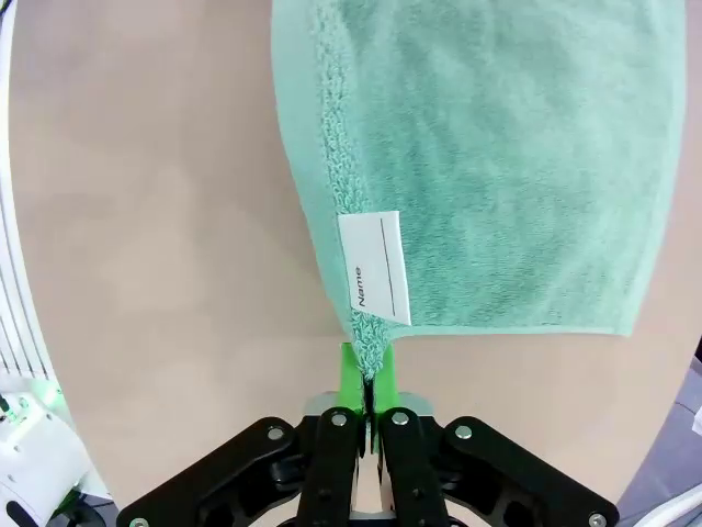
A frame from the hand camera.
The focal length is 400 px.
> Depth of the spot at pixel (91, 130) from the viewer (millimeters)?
around 198 mm
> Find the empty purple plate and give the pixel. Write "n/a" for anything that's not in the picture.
n/a
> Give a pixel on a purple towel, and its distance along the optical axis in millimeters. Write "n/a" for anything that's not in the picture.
n/a
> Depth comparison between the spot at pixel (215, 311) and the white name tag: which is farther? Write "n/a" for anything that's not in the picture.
the spot at pixel (215, 311)
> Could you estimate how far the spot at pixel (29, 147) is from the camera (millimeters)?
around 196 mm
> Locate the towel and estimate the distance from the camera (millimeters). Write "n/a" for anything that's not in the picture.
(494, 165), 219 mm
